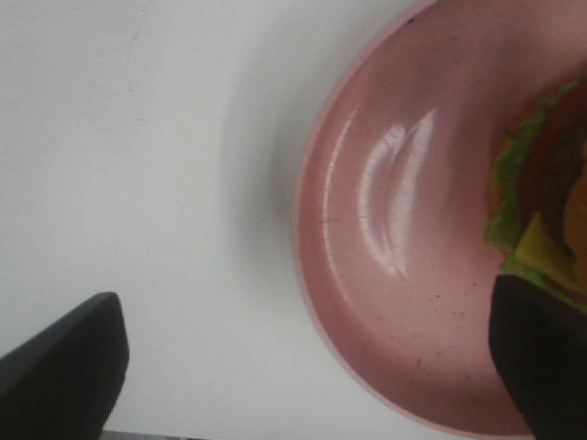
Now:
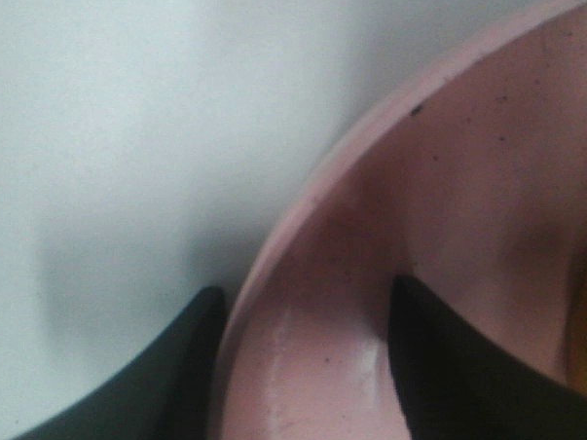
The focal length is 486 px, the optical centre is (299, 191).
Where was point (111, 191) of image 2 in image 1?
[291, 75]
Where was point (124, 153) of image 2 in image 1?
[300, 57]
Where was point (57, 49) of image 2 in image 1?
[281, 7]
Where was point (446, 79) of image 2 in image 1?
[449, 35]
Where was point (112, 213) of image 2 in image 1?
[290, 86]
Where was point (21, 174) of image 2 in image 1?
[254, 62]
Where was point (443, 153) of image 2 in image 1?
[446, 70]
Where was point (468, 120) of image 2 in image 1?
[459, 55]
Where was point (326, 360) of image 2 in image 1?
[381, 176]
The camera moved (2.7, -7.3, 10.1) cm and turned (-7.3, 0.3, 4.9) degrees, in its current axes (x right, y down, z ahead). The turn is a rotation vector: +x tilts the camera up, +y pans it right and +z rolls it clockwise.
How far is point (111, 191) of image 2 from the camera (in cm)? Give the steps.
Match in image 1: (291, 75)
Lens distortion: small
Without the rotation = (291, 75) rotated by (7.3, -0.3, -4.9) degrees = (275, 8)
Disparity in y = 8 - 191 = -183 px
Pixels from centre = 8 - 191 = -183 px
Depth = (focal length * move down - pixels from centre * move ahead) / disparity = (486 * (-7.3) - (-183) * 10.1) / (-183) = (-3547.8 - (-1848.3)) / (-183) = -1699.5 / (-183) = 9.3 cm
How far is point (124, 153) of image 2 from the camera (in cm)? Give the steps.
Match in image 1: (300, 57)
Lens distortion: small
Without the rotation = (300, 57) rotated by (7.3, -0.3, -4.9) degrees = (283, -12)
Disparity in y = -12 - 153 = -165 px
Pixels from centre = -12 - 191 = -203 px
Depth = (focal length * move down - pixels from centre * move ahead) / disparity = (486 * (-7.3) - (-203) * 10.1) / (-165) = (-3547.8 - (-2050.3)) / (-165) = -1497.5 / (-165) = 9.1 cm
